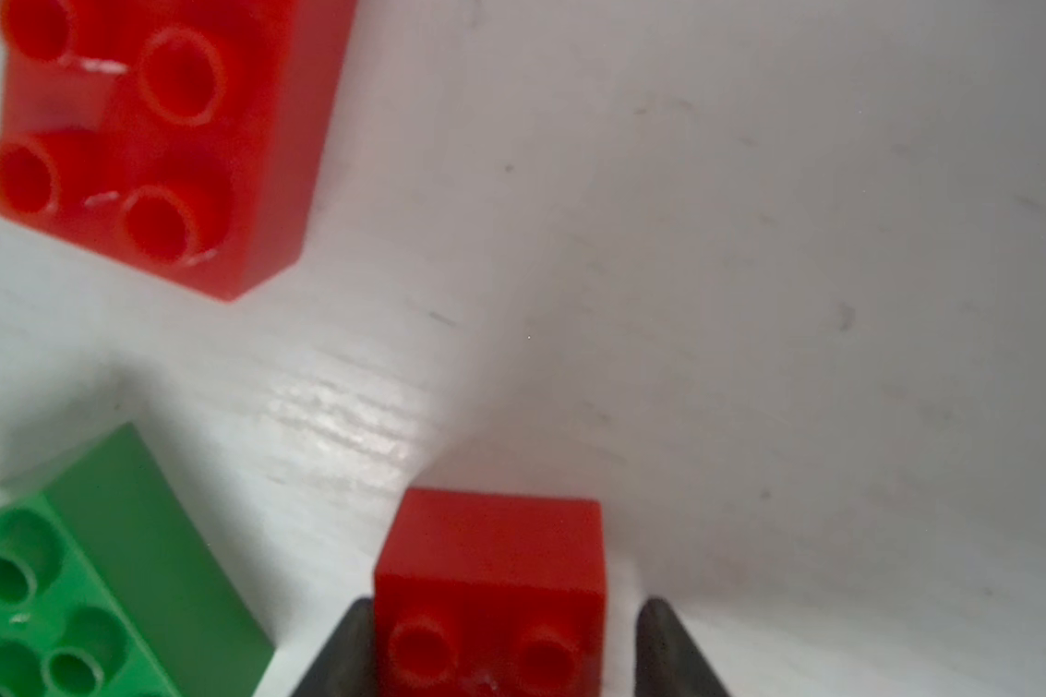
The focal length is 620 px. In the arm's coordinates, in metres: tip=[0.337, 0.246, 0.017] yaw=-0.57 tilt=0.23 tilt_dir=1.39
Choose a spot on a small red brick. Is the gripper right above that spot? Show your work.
Small red brick: at (490, 545)
Going straight down, the gripper lands at: (502, 634)
Gap right in the image ~ -0.001 m
Gap up in the image ~ 0.017 m
Image right, in the arm's axes = (cos(yaw), sin(yaw)) = (cos(-0.57), sin(-0.57)) = (0.842, -0.540)
Image up, in the arm's axes = (-sin(yaw), cos(yaw)) = (0.540, 0.842)
Move = gap right * image right + gap up * image up = -0.001 * (0.842, -0.540) + 0.017 * (0.540, 0.842) = (0.008, 0.015) m
New position = tip + move = (0.337, 0.246) + (0.008, 0.015) = (0.345, 0.261) m
Length of the move = sqrt(0.008**2 + 0.015**2) = 0.017 m
Lined up (within 0.02 m)? 0.017 < 0.02, so yes
